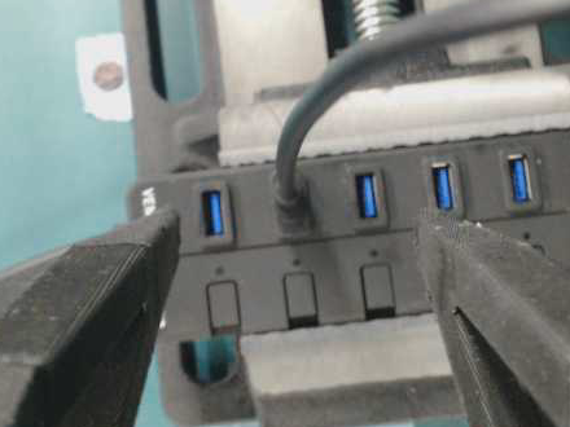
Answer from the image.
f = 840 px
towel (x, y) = Not in view.
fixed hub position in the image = (x=406, y=246)
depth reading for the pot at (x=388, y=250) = Not in view.
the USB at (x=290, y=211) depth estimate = 206 mm.
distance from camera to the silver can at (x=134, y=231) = Not found.
